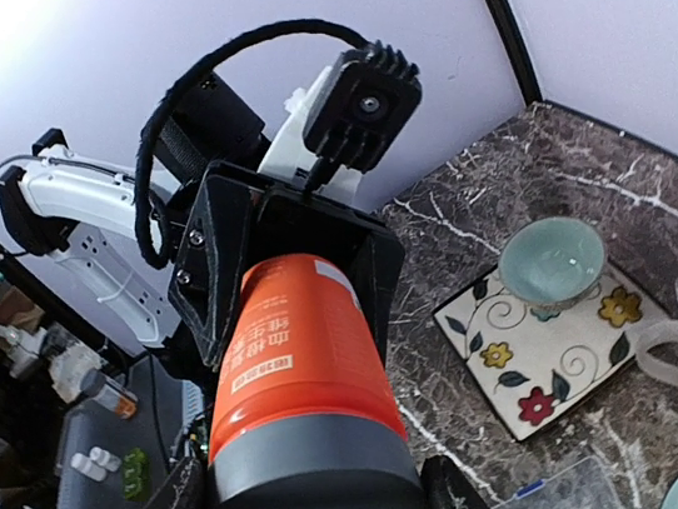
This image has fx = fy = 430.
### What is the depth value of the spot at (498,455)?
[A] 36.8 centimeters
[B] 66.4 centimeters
A

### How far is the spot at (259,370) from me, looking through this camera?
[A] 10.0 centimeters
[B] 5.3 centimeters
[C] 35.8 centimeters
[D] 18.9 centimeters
A

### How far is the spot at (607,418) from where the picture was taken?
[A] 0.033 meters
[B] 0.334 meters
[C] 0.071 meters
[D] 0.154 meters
B

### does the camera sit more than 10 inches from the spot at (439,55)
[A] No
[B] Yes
B

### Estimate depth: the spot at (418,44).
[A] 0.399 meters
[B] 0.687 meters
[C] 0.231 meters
B

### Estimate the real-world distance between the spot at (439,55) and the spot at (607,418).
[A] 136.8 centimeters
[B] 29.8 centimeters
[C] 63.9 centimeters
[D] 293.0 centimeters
C

